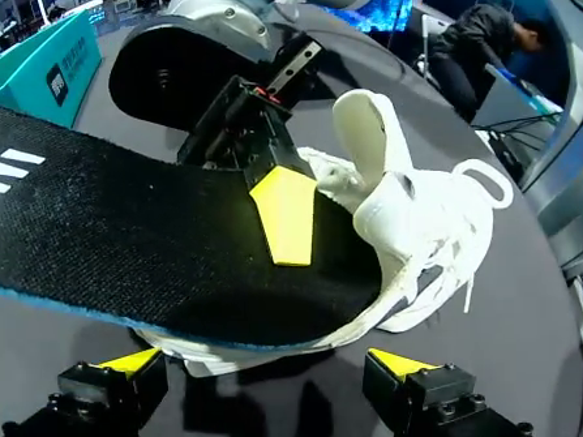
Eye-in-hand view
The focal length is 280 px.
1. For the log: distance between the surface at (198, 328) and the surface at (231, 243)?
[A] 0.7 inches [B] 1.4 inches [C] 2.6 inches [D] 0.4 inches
B
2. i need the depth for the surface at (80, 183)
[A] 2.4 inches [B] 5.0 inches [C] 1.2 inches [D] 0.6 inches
A
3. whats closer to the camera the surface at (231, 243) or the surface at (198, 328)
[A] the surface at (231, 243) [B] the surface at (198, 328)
B
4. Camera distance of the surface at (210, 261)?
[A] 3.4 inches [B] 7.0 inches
A
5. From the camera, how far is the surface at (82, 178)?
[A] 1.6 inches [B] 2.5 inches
B
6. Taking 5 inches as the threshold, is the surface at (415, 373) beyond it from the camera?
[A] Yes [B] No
B
